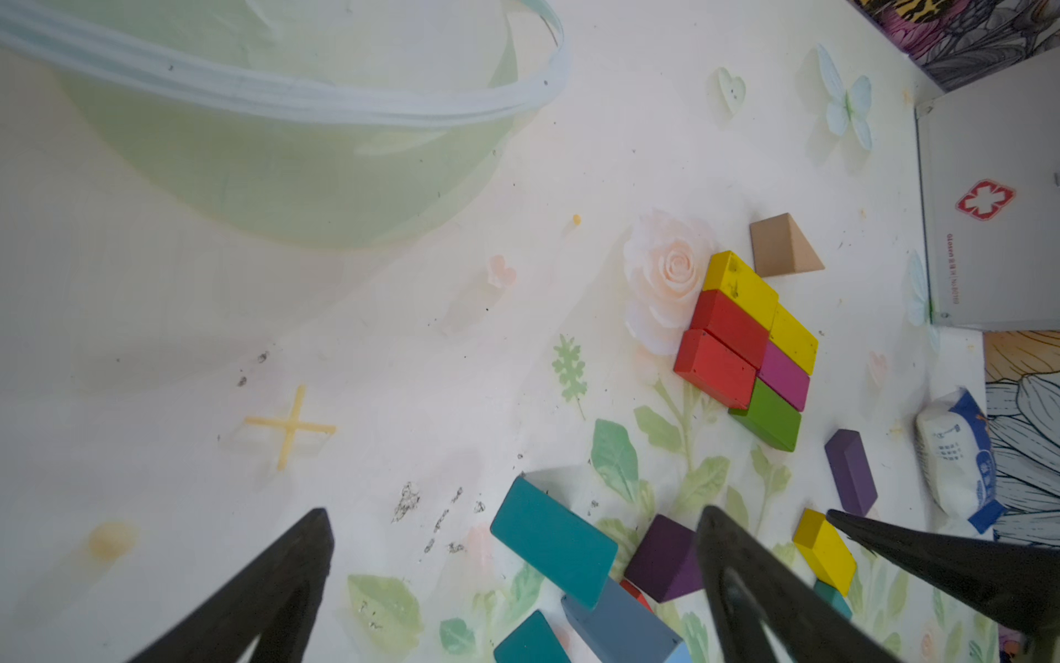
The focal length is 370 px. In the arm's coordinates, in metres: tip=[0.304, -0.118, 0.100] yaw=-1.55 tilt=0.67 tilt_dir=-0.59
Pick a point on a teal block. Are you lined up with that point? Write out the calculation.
Teal block: pixel (550, 540)
Spot straight below the gripper: (438, 444)
Error right in the picture ≈ 0.050 m
Error up in the picture ≈ -0.043 m
Picture right, in the arm's axes = (cos(yaw), sin(yaw)) = (cos(-1.55), sin(-1.55)) = (0.021, -1.000)
Picture up, in the arm's axes = (-sin(yaw), cos(yaw)) = (1.000, 0.021)
Move = error right * picture right + error up * picture up = 0.050 * (0.021, -1.000) + (-0.043) * (1.000, 0.021) = (-0.042, -0.051) m
Target = tip + move = (0.304, -0.118) + (-0.042, -0.051) = (0.262, -0.169) m
Distance to move = sqrt((-0.042)^2 + (-0.051)^2) = 0.066 m
Lined up (within 0.02 m)? 0.066 >= 0.02, so no
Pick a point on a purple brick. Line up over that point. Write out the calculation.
Purple brick: pixel (851, 473)
Spot straight below the gripper: (438, 444)
Error right in the picture ≈ 0.347 m
Error up in the picture ≈ -0.055 m
Picture right, in the arm's axes = (cos(yaw), sin(yaw)) = (cos(-1.55), sin(-1.55)) = (0.021, -1.000)
Picture up, in the arm's axes = (-sin(yaw), cos(yaw)) = (1.000, 0.021)
Move = error right * picture right + error up * picture up = 0.347 * (0.021, -1.000) + (-0.055) * (1.000, 0.021) = (-0.048, -0.348) m
Target = tip + move = (0.304, -0.118) + (-0.048, -0.348) = (0.256, -0.466) m
Distance to move = sqrt((-0.048)^2 + (-0.348)^2) = 0.351 m
Lined up already (within 0.02 m)? 0.351 >= 0.02, so no
